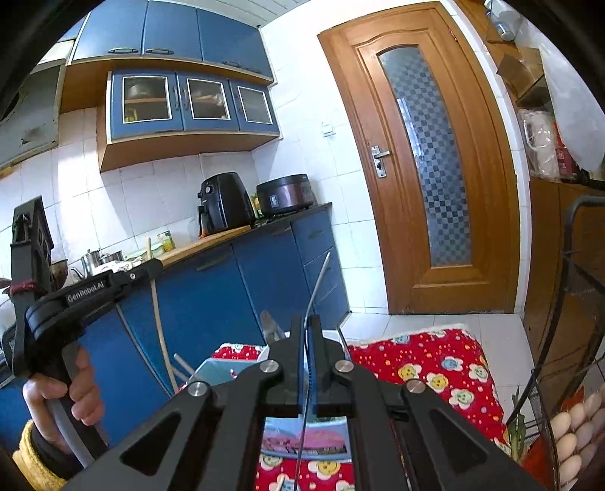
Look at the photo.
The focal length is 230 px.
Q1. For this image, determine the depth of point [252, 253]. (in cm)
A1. 91.5 centimeters

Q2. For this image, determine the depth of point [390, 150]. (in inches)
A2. 42.3 inches

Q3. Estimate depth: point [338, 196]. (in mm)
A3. 1373 millimeters

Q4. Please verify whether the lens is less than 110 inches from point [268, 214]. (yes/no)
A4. Yes

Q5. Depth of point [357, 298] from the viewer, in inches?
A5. 61.8 inches

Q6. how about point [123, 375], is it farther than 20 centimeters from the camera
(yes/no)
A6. Yes

